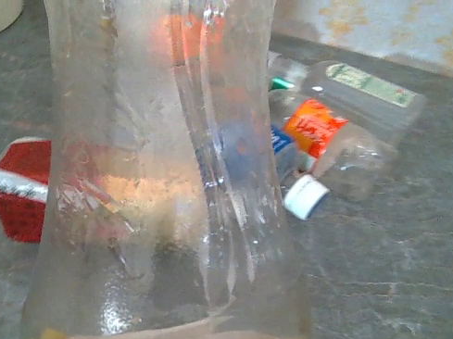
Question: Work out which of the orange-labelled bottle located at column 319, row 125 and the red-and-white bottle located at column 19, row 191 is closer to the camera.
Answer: the red-and-white bottle

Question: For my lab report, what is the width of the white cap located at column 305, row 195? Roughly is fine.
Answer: 2 centimetres

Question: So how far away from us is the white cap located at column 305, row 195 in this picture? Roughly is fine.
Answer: 27 centimetres

